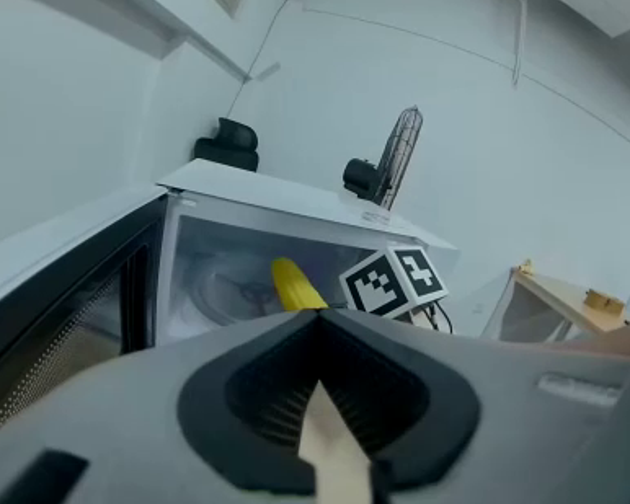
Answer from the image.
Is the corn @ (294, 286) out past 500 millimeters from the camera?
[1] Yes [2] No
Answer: 2
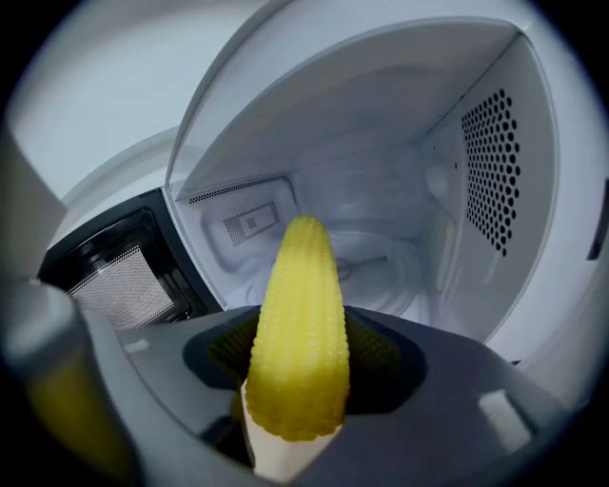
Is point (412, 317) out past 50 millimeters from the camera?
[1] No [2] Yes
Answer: 2
